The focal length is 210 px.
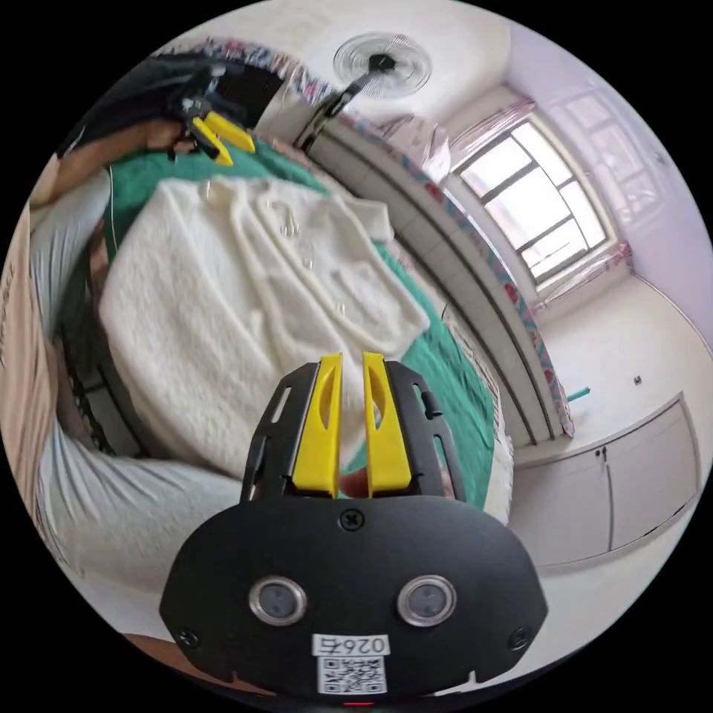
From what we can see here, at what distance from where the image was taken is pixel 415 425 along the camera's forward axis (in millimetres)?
78

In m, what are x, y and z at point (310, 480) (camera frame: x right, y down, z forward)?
(-0.016, 0.038, 0.061)

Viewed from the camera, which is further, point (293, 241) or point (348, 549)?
point (293, 241)

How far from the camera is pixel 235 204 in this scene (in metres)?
0.327

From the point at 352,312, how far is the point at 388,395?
359 millimetres

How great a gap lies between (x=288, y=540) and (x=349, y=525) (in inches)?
0.67

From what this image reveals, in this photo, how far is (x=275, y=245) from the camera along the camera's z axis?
363 mm

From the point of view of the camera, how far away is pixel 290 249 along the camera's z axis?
1.243 feet

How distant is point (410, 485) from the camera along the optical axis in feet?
0.200

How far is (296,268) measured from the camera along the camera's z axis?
1.225 ft

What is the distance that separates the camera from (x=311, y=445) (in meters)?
0.071

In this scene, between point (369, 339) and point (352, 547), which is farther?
point (369, 339)

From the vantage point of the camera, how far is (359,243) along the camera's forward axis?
51.5cm

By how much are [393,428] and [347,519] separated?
0.038 m

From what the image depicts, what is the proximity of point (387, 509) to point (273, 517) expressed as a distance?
3.0 centimetres

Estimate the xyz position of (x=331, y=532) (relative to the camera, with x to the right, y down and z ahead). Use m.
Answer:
(-0.007, 0.042, 0.042)

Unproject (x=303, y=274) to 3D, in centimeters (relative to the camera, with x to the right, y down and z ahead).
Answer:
(-11.1, -16.8, 37.8)

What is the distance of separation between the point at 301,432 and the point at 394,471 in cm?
3.7

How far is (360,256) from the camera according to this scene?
516 millimetres

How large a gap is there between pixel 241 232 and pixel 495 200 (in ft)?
11.075
